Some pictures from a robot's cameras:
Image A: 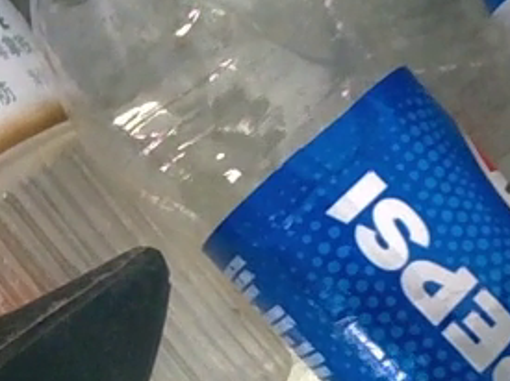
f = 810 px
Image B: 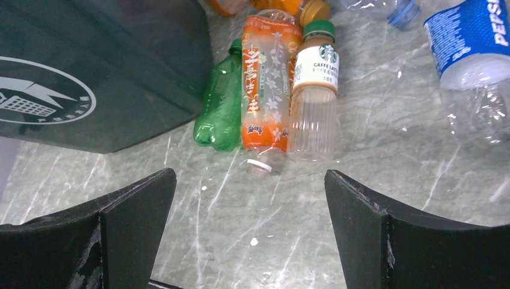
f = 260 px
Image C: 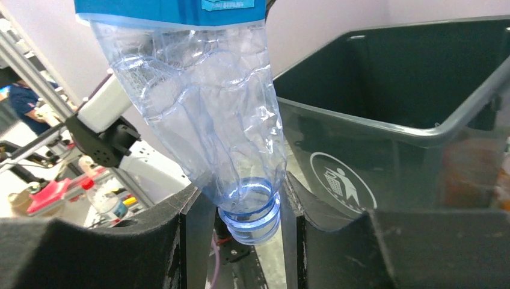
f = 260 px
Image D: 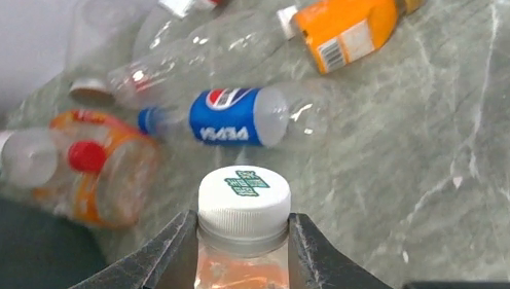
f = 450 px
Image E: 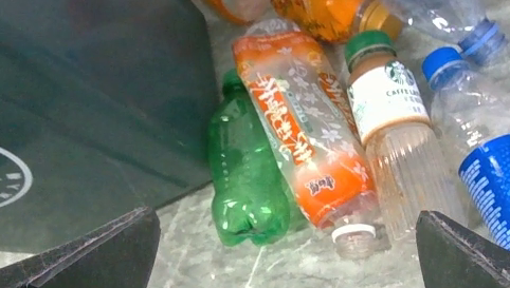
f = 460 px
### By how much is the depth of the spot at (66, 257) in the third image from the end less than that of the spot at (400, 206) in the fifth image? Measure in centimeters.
25.5

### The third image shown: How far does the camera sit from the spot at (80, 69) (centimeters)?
71.3

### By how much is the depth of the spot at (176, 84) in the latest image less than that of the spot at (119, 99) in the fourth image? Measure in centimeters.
9.9

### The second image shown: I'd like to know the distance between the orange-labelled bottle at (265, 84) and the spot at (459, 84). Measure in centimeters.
19.0

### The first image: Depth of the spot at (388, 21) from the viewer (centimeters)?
18.9

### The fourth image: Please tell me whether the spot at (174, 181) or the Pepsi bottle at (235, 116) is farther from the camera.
spot at (174, 181)

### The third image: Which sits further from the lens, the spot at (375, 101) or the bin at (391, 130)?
spot at (375, 101)

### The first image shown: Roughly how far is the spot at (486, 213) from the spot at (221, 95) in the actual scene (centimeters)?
5.8

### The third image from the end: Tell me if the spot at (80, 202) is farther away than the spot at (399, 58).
Yes.

